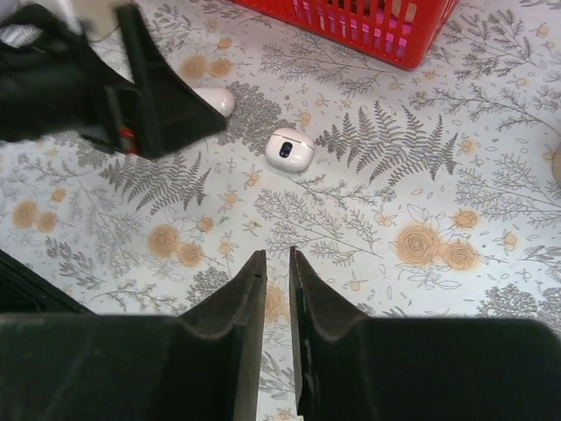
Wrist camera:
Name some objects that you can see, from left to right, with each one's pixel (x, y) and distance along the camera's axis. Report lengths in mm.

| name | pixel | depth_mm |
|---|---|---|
| white computer mouse | [288, 150] | 384 |
| red plastic basket | [403, 39] | 360 |

